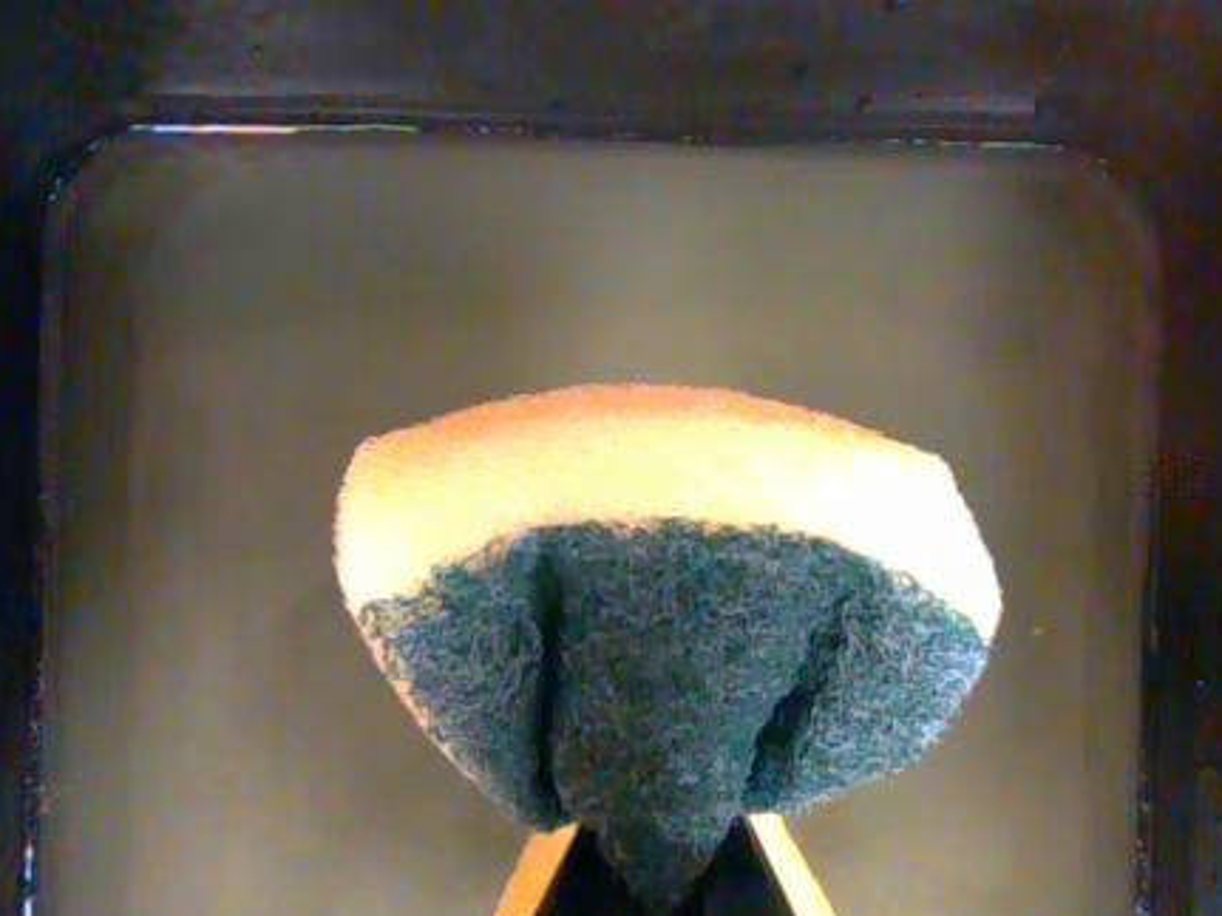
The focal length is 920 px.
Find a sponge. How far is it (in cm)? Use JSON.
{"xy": [667, 579], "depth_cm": 6.6}
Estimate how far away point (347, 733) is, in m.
0.147
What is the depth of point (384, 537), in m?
0.067
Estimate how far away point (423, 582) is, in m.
0.066
